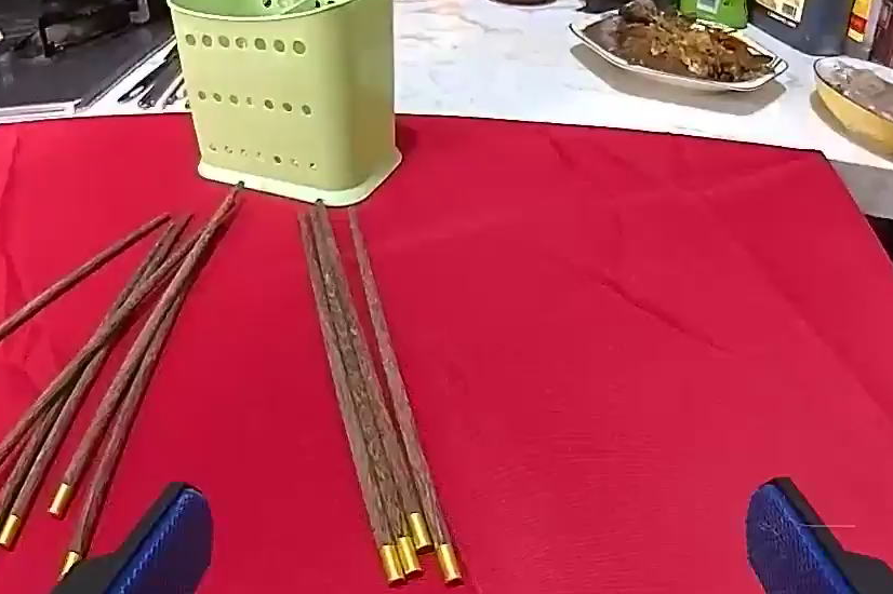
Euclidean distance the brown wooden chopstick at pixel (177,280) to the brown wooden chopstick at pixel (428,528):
20.4 centimetres
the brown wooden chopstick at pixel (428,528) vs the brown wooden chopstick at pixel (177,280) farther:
the brown wooden chopstick at pixel (177,280)
